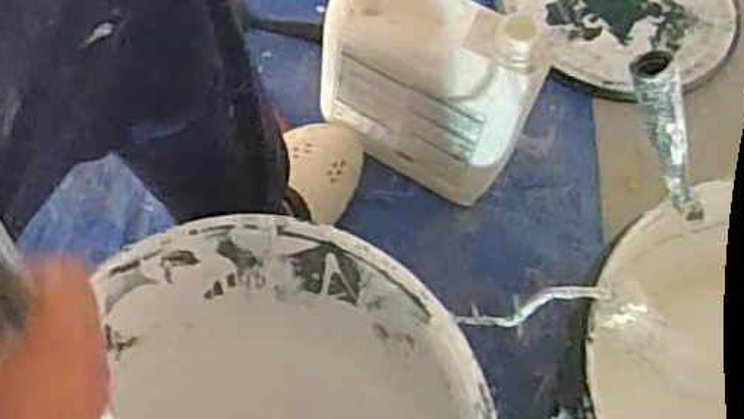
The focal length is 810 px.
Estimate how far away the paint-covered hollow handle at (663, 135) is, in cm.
51.5
